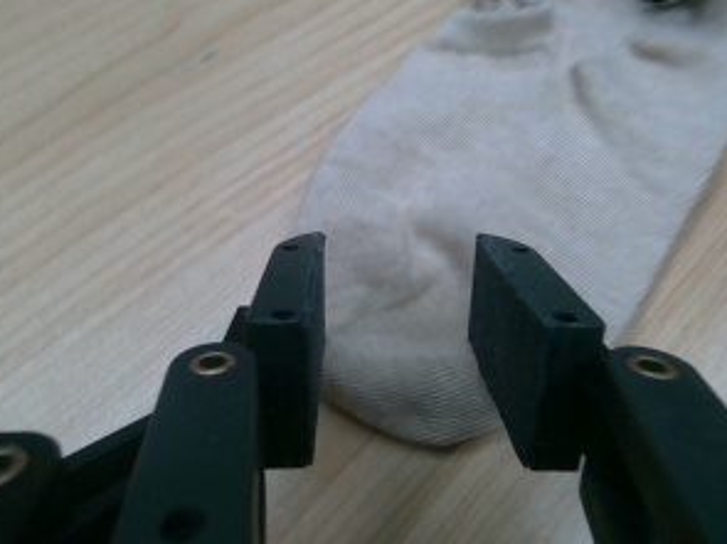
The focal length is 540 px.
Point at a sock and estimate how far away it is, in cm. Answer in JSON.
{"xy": [538, 136], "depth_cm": 13.0}
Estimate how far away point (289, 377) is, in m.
0.073
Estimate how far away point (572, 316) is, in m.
0.071
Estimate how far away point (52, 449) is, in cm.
5.6
